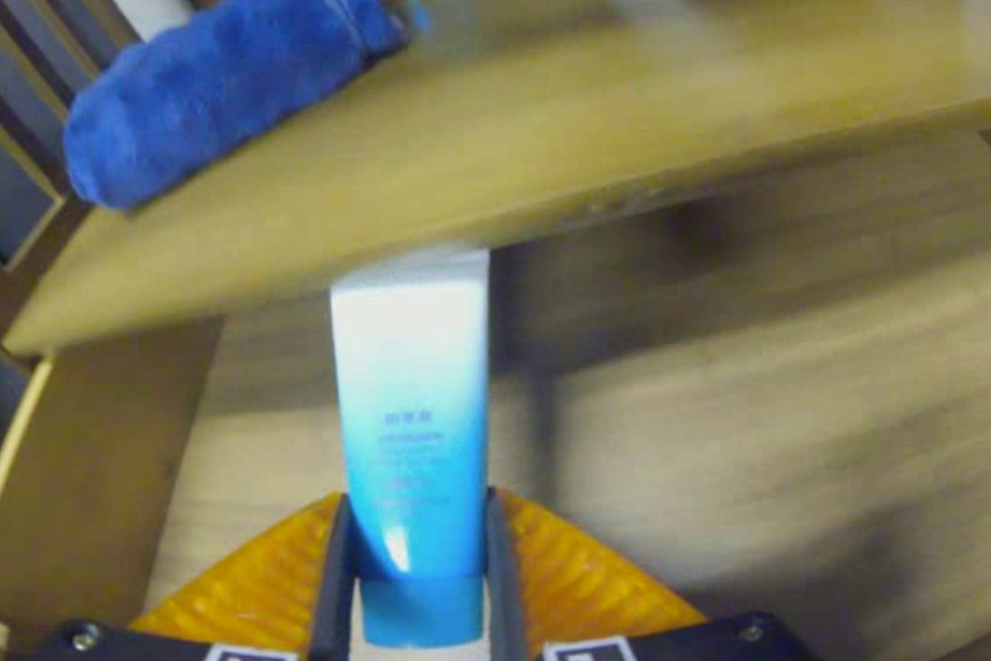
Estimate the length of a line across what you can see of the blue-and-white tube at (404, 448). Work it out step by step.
True size ≈ 3.4 cm
Endpoints: (343, 448), (486, 448)
Size in pixels = 486 - 343 = 143 px
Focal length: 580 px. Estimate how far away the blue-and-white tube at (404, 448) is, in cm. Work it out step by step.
Distance from the camera = focal length * true size / size in pixels = 580 * 3.4 / 143 = 13.8 cm
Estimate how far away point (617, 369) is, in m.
0.240
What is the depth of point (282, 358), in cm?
31.8
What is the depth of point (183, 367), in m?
0.310
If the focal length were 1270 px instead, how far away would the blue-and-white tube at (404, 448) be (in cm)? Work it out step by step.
Distance from the camera = focal length * true size / size in pixels = 1270 * 3.4 / 143 = 30.2 cm
